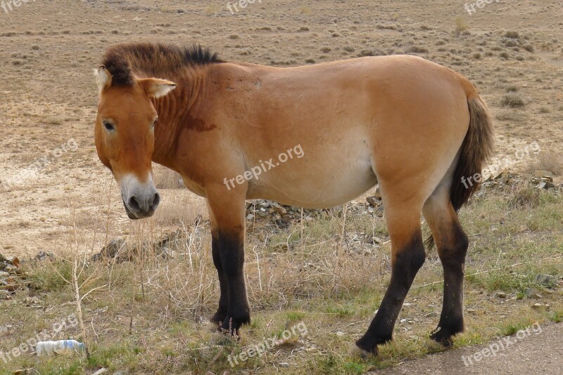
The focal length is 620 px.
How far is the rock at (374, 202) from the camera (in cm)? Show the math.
Edge pixels: (366, 201), (381, 201)
Actual size: about 25.9 cm
Apparent size = 381 - 366 = 15 px
Depth = focal length * actual size / apparent size = 620 * 25.9 / 15 = 1070.5 cm
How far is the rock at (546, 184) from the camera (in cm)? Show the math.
Edge pixels: (538, 185), (555, 186)
Actual size: about 28.8 cm
Apparent size = sqrt((555 - 538)^2 + (186 - 185)^2) = 17 px
Depth = focal length * actual size / apparent size = 620 * 28.8 / 17 = 1050.4 cm
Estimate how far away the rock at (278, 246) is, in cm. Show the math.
Edge pixels: (270, 246), (288, 246)
Actual size: about 23.2 cm
Apparent size = 288 - 270 = 18 px
Depth = focal length * actual size / apparent size = 620 * 23.2 / 18 = 799.1 cm
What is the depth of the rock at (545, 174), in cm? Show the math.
Edge pixels: (534, 174), (553, 174)
Actual size: about 36.5 cm
Apparent size = 553 - 534 = 19 px
Depth = focal length * actual size / apparent size = 620 * 36.5 / 19 = 1191.1 cm
